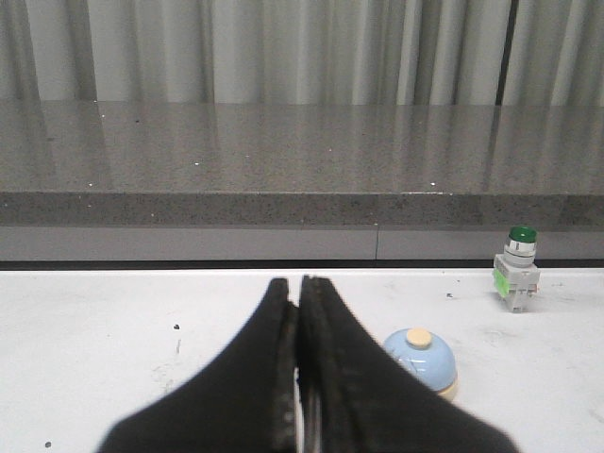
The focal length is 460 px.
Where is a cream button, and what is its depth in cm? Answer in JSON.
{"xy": [418, 337], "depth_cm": 36.4}
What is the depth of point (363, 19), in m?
1.028
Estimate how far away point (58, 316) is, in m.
0.452
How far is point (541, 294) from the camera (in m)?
0.498
